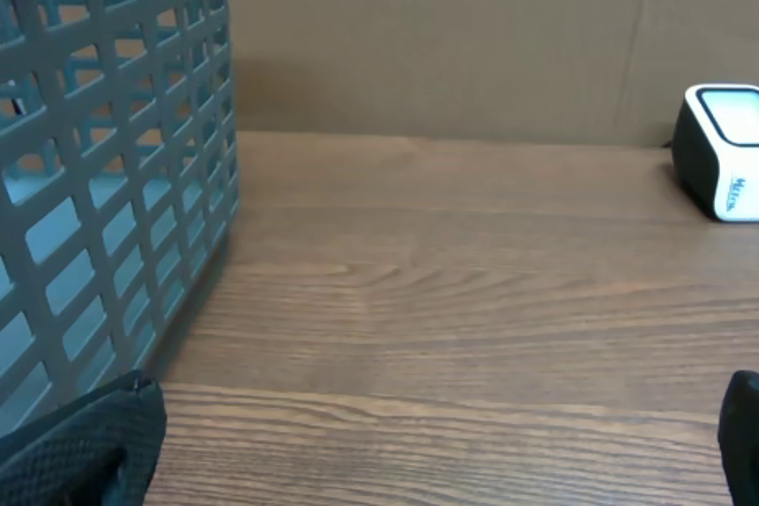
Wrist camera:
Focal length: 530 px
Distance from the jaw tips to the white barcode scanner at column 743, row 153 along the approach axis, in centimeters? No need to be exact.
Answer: 35 centimeters
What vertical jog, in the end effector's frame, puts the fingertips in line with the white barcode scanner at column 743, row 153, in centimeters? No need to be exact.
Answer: 8 centimeters down
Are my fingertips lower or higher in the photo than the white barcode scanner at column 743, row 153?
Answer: lower
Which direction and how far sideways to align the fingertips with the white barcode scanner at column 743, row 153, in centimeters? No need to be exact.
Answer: 26 centimeters to the right
